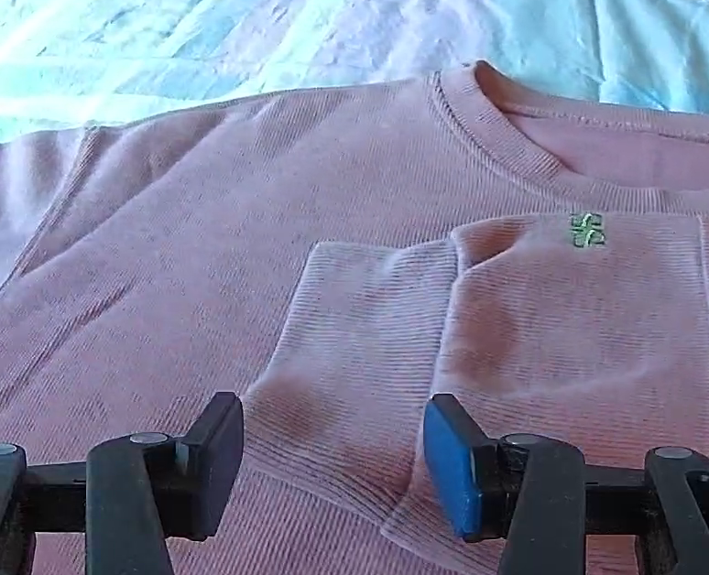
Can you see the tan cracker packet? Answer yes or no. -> no
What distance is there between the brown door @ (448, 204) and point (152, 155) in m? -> can't see any brown door
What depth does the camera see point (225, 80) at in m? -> 0.346 m
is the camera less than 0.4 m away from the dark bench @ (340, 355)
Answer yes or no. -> no dark bench in this image
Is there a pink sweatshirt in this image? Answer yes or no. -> yes
